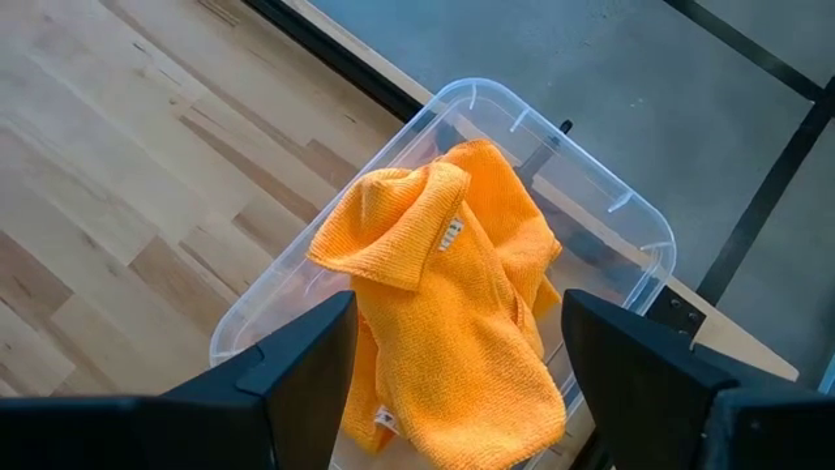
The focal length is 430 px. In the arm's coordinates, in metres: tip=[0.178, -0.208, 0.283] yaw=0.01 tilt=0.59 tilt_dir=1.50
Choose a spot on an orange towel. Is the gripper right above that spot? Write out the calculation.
Orange towel: at (444, 313)
Going straight down, the gripper lands at: (430, 323)
Offset right in the image ≈ 0.008 m
Offset up in the image ≈ 0.006 m
Image right, in the arm's axes = (cos(yaw), sin(yaw)) = (cos(0.01), sin(0.01)) = (1.000, 0.010)
Image up, in the arm's axes = (-sin(yaw), cos(yaw)) = (-0.010, 1.000)
Move = offset right * image right + offset up * image up = 0.008 * (1.000, 0.010) + 0.006 * (-0.010, 1.000) = (0.008, 0.006) m
Target = tip + move = (0.178, -0.208) + (0.008, 0.006) = (0.186, -0.202) m
Length of the move = sqrt(0.008^2 + 0.006^2) = 0.010 m
Lined up (within 0.02 m)? 0.010 < 0.02, so yes
